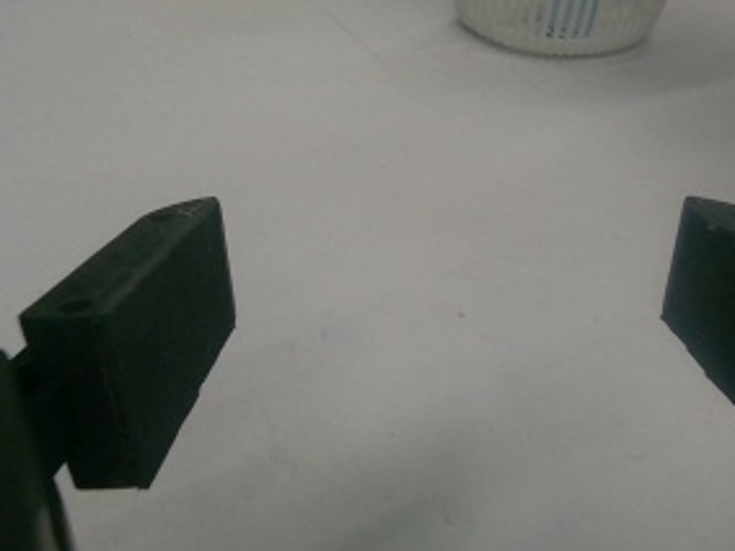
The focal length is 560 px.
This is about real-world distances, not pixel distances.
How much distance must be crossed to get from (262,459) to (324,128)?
15.2cm

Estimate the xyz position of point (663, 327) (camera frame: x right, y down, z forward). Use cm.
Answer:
(9.4, 1.6, 16.9)

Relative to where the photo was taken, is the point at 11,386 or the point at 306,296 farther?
the point at 306,296

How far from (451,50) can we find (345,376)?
0.220 meters

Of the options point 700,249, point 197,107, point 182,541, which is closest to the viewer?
point 700,249

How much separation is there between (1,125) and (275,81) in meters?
0.113

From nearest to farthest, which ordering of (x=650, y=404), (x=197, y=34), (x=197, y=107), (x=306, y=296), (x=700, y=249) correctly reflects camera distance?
(x=700, y=249) → (x=650, y=404) → (x=306, y=296) → (x=197, y=107) → (x=197, y=34)

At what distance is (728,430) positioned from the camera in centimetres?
14.5

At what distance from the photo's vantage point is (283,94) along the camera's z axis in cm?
26.5

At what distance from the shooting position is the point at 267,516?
0.131 meters

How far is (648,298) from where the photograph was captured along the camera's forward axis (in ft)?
0.583

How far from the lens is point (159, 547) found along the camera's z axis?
0.126 metres

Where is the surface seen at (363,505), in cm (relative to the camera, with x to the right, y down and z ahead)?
(-0.1, 5.4, 13.2)

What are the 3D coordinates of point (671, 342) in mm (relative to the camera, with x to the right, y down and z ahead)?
(94, 21, 166)

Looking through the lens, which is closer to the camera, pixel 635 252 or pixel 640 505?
pixel 640 505

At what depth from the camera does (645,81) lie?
28.8cm

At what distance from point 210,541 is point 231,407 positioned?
0.110ft

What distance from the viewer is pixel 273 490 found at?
0.444 feet

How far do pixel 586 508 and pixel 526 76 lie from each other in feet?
0.744

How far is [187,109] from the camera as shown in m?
0.254

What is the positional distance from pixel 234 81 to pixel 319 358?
0.168 metres

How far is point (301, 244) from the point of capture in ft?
0.637

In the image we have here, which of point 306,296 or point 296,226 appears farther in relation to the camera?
point 296,226
